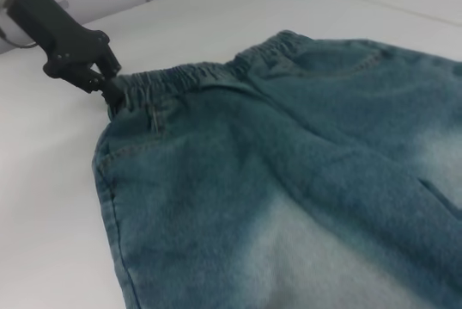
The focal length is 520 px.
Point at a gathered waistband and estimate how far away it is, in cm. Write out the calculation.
Pixel: (179, 83)
Opposite edges: (125, 93), (308, 42)
Size in the image = √((308 - 125)² + (93 - 42)²) = 190 px
True size ≈ 21.1 cm
Distance = focal length · true size / size in the image = 520 · 21.1 / 190 = 57.7 cm
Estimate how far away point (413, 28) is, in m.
0.584
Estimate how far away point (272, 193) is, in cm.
39.9
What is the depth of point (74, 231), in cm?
42.0
